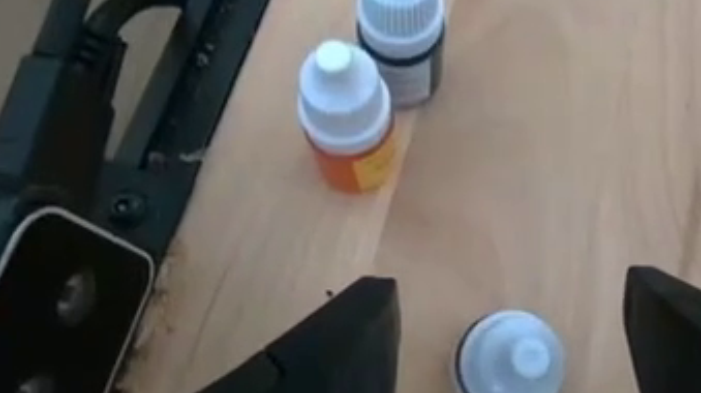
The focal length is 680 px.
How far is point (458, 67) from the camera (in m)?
0.163
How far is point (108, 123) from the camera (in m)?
0.132
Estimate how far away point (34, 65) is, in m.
0.117
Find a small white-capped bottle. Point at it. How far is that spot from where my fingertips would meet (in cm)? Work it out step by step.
Where the fingertips would meet: at (516, 288), depth ~ 10.9 cm
Small white-capped bottle: at (402, 7), depth ~ 12.4 cm
Ahead = object depth - fingertip depth = 12.4 - 10.9 = 1.5 cm
Right of the fingertips ~ -1.9 cm
Down from the fingertips ~ -4.9 cm
Distance = sqrt(ahead**2 + right**2 + down**2) = sqrt(1.5**2 + (-1.9)**2 + (-4.9)**2) = 5.5 cm
